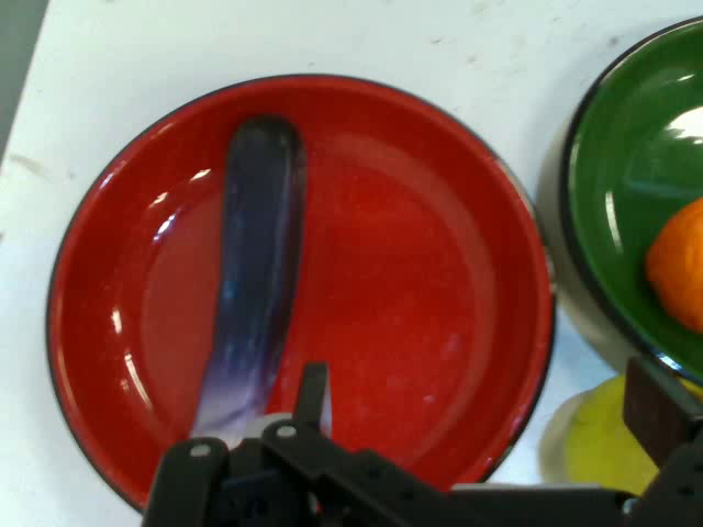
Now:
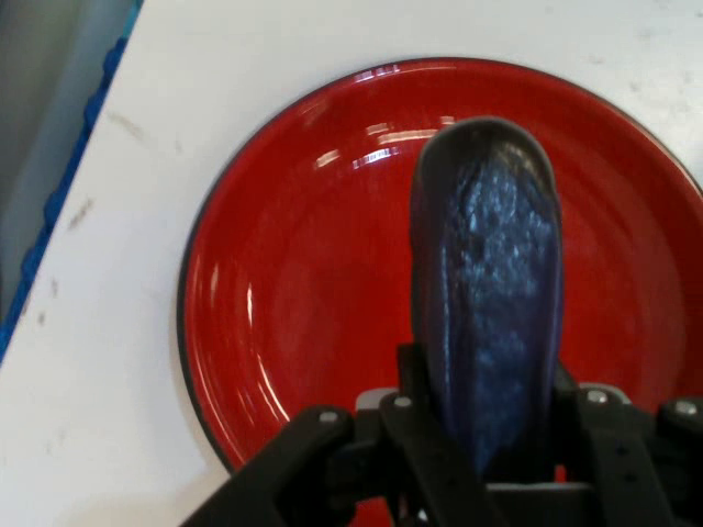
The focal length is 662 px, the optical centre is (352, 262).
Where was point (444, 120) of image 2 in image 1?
hidden
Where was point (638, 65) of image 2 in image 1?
[473, 37]
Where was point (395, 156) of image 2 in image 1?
hidden
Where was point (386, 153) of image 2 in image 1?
hidden
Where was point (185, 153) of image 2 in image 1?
[77, 179]
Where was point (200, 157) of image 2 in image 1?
[90, 180]
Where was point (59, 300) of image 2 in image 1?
out of view
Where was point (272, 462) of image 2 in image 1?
on the gripper
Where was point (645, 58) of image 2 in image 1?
[479, 30]
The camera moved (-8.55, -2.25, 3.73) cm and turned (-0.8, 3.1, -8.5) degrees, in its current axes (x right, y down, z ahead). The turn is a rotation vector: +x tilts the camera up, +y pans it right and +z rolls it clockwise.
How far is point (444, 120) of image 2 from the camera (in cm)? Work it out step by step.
Same point in image 1: hidden, so can't triangulate
Depth ≈ 33.1 cm
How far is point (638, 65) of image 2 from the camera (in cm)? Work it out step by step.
Same point in image 1: (473, 37)
Lens distortion: small
Corrected for the turn = (473, 37) rotated by (0.8, -3.1, 8.5) degrees = (469, 47)
Disparity in x = 469 - 638 = -169 px
Pixels from centre = 469 - 352 = 117 px
Depth = (focal length · move right - pixels from centre · move ahead) / disparity = (662 · (-8.55) - 117 · 3.73) / (-169) = (-5660.1 - 436.41) / (-169) = -6096.51 / (-169) = 36.1 cm
